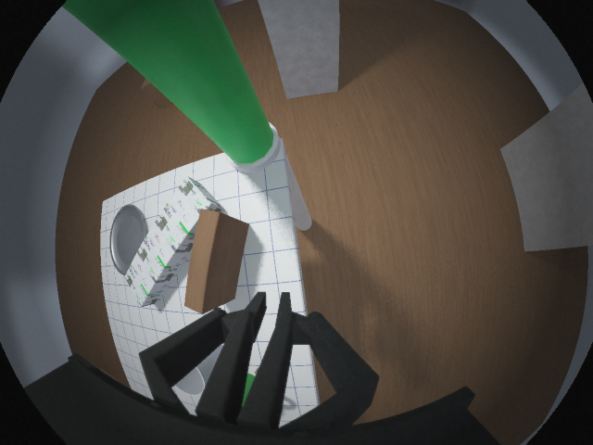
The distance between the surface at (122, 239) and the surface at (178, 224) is 22 cm.
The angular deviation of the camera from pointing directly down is 11 degrees.
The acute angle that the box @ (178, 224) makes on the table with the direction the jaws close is 48 degrees.
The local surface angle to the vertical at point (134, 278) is 90 degrees.
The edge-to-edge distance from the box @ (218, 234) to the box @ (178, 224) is 2 cm.
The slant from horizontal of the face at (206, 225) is 0 degrees.
